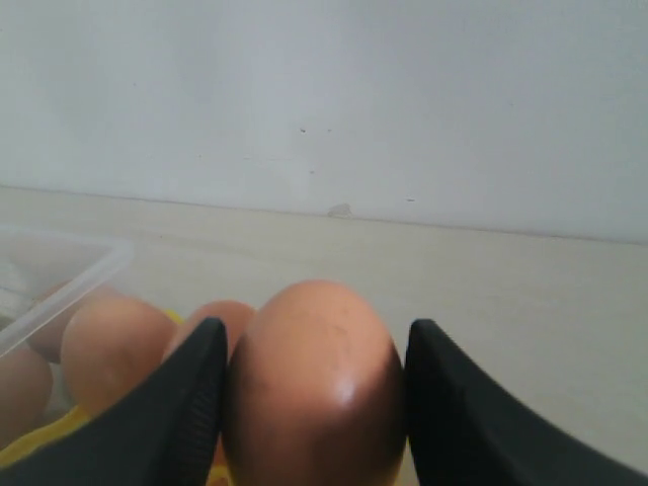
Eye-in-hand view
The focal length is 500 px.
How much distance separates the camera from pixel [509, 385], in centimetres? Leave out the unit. 19.0
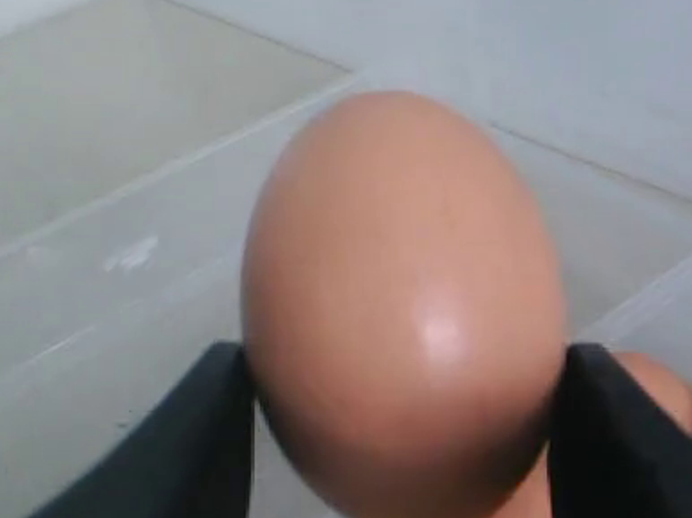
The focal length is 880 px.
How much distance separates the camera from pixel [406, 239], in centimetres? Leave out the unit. 10.4
